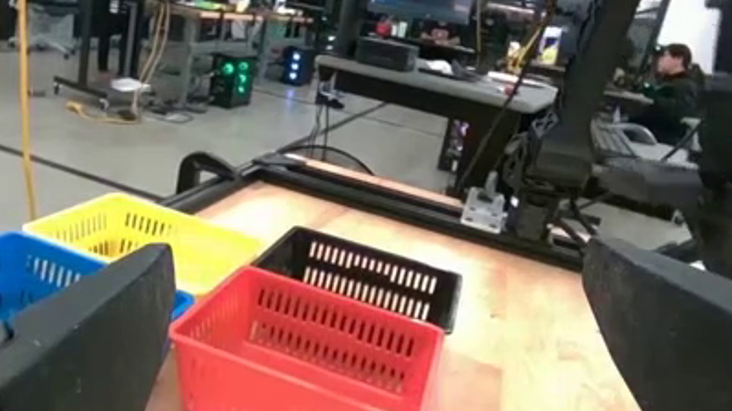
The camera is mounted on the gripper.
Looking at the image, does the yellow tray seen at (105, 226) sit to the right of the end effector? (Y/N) N
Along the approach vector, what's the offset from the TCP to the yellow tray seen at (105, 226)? 36.3cm from the fingertips.
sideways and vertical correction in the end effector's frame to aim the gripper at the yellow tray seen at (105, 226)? Shift 19.7cm to the left and 17.6cm down.
